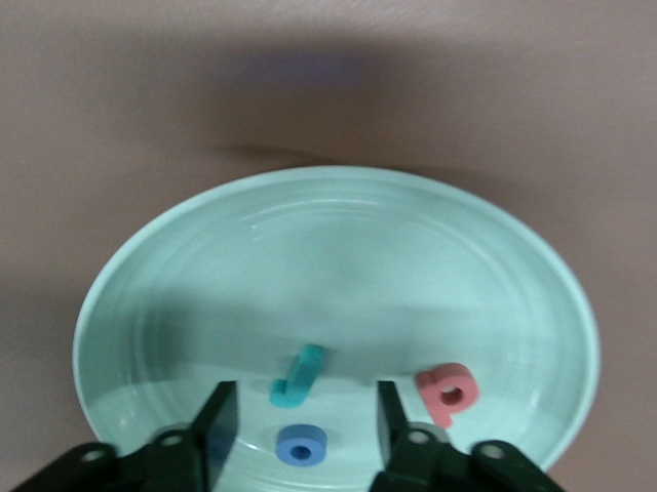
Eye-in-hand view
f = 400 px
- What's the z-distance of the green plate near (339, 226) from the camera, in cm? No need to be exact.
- 14 cm
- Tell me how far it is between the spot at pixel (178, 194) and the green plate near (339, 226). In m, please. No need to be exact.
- 0.06 m
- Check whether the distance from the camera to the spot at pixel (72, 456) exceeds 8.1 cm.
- Yes
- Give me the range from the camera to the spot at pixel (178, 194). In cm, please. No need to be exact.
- 14 cm
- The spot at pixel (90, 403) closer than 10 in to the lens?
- Yes
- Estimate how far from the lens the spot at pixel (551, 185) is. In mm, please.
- 138 mm
